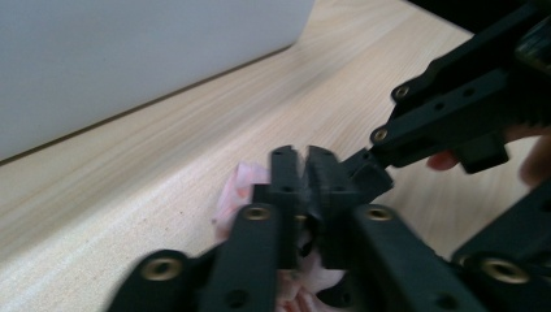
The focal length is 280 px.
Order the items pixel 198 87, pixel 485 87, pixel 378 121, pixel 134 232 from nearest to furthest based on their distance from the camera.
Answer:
1. pixel 485 87
2. pixel 134 232
3. pixel 198 87
4. pixel 378 121

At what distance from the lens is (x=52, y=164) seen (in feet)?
0.408

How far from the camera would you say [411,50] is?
11.89 inches

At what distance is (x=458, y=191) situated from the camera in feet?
0.579

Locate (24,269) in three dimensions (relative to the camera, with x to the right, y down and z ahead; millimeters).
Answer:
(-88, 40, 98)

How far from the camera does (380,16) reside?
344 millimetres

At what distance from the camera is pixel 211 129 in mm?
160

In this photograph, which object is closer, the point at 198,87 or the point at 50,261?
the point at 50,261

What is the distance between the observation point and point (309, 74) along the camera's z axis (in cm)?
22.0

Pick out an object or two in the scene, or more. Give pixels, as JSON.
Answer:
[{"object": "pink cloth", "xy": [234, 189]}]

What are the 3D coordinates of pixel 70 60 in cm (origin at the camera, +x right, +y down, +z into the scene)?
(-7.8, -3.7, 10.7)

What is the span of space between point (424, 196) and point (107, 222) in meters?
0.165

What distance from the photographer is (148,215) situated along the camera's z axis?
121 millimetres

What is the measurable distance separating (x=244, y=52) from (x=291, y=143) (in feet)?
0.235

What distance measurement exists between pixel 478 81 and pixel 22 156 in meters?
0.185

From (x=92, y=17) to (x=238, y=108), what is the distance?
88 millimetres

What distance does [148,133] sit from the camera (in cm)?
14.8

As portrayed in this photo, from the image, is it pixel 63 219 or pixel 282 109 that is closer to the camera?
pixel 63 219
